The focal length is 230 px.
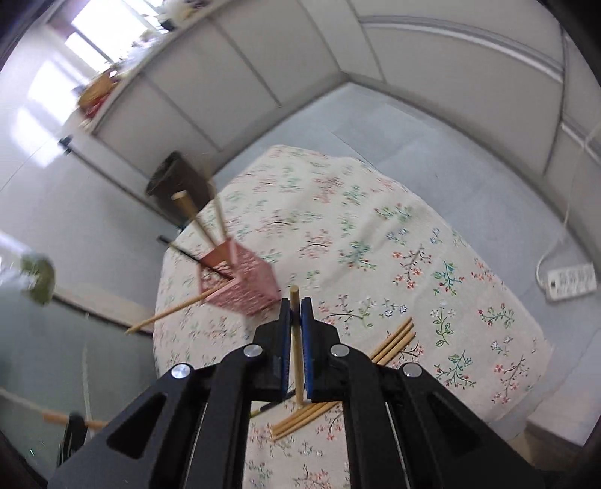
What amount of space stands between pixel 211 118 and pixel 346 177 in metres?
0.962

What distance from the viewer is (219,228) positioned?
1.544ft

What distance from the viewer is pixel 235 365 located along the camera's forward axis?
0.068m

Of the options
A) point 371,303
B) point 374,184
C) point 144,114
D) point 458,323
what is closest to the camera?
point 458,323

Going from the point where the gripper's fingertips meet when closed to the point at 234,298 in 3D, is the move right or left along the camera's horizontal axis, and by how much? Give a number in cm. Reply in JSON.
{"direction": "left", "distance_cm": 8.5}

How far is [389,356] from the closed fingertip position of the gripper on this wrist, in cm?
17.4

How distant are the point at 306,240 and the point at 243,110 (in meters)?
1.004

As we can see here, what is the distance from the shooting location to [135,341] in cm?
46.5

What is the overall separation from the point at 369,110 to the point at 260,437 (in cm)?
113.9

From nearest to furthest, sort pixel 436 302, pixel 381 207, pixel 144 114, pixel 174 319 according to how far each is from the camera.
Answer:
pixel 436 302 → pixel 381 207 → pixel 174 319 → pixel 144 114

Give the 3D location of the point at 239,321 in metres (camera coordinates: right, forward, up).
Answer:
(-0.097, 0.369, -0.121)

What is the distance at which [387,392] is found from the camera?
6.1 centimetres

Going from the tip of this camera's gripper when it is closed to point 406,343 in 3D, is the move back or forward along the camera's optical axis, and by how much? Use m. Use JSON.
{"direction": "forward", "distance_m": 0.103}

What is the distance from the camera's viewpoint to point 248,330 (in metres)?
0.352

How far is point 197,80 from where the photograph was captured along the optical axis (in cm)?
80.6

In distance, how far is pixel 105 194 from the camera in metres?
0.715

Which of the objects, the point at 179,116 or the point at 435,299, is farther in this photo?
the point at 179,116

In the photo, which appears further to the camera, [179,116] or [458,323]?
[179,116]

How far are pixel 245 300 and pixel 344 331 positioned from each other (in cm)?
14.1

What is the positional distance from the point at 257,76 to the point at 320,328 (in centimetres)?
121.9

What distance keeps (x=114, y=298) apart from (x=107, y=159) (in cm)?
81.8

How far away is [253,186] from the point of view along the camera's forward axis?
1.622 ft

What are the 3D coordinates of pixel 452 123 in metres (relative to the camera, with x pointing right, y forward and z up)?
(0.572, 0.615, 0.461)

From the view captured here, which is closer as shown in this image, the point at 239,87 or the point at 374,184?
the point at 374,184

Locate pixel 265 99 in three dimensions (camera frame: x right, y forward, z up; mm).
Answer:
(-160, 1018, 779)

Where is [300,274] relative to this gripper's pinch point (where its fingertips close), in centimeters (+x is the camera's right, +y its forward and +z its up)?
(0.5, 21.9, -0.2)

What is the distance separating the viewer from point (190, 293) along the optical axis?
0.457 m
